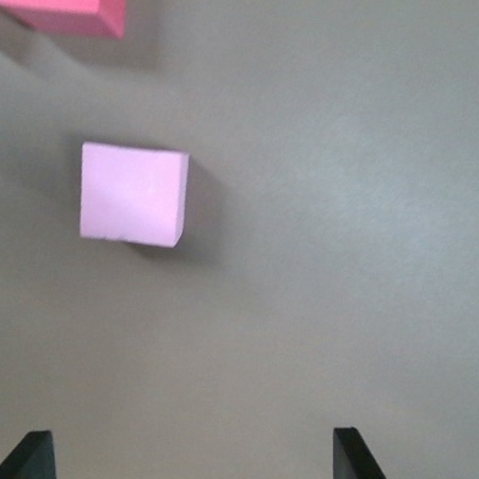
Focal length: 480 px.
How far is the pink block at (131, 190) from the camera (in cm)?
30.4
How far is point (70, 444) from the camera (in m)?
0.40
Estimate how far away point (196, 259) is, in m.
0.37
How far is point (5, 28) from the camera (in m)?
0.33
